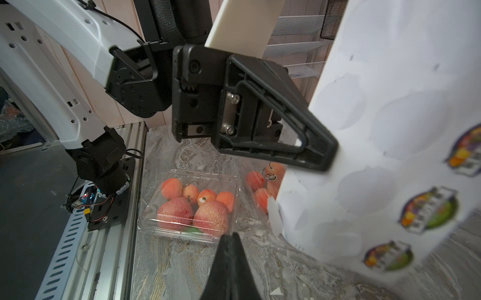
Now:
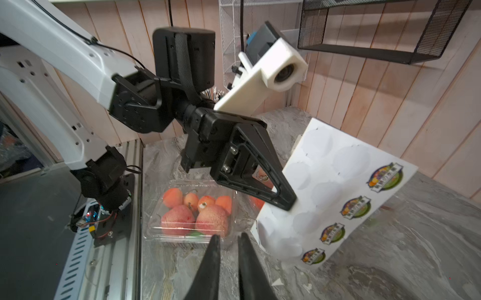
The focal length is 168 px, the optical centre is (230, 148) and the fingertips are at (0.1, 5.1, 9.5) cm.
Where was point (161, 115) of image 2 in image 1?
[161, 93]
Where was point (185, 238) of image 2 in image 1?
[181, 234]
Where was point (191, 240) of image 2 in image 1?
[187, 237]
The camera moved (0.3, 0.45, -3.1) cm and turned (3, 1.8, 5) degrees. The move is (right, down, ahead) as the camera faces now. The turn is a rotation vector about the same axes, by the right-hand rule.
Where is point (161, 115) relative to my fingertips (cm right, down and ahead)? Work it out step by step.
Same point in image 1: (161, 93)
Lens distortion: small
Corrected for the turn = (161, 93) rotated by (-3, -1.8, -5) degrees = (152, 108)
Disparity in x = 152 - 161 = -9 px, too small to triangulate
Depth ~ 21.9 cm
Right of the camera ~ -9.0 cm
Down from the camera ~ -3.9 cm
From the fingertips = (right, down, depth) - fingertips = (-9.0, -3.9, 21.9) - (0.1, 5.1, 9.5) = (-9.1, -9.0, 12.4) cm
Between the fingers? no
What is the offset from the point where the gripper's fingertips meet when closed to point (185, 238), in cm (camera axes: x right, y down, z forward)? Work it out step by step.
Same point in image 1: (181, 234)
Lens distortion: small
Corrected for the turn = (181, 234) rotated by (-3, -1.8, -5) degrees = (182, 251)
Disparity in y = 251 - 238 = 13 px
Pixels from centre = 251 - 148 = 103 px
Depth = (focal length * move down - pixels from centre * move ahead) / disparity = (168 * 0.45 - 103 * (-3.1)) / 13 = (75.6 - (-319.3)) / 13 = 394.9 / 13 = 30.4 cm
Right of the camera ~ -8.1 cm
Down from the camera ~ 15.3 cm
From the fingertips = (right, down, depth) - fingertips = (-8.1, 15.3, 30.4) - (0.1, 5.1, 9.5) = (-8.2, 10.2, 20.9) cm
Between the fingers? no
